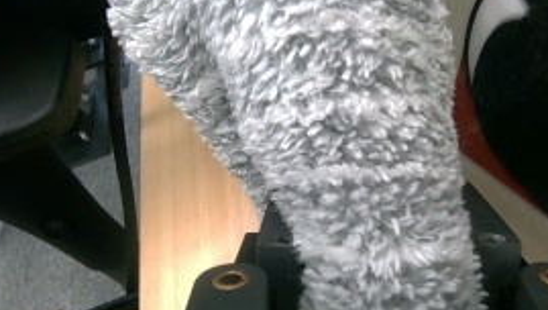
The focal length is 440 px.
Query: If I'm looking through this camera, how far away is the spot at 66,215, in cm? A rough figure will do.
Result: 37
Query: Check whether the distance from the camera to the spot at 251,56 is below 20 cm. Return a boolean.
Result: True
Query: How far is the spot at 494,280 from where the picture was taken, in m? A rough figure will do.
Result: 0.07
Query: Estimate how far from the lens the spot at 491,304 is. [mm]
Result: 71
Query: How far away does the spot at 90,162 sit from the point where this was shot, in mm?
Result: 1295
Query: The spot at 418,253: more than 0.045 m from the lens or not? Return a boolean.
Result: True
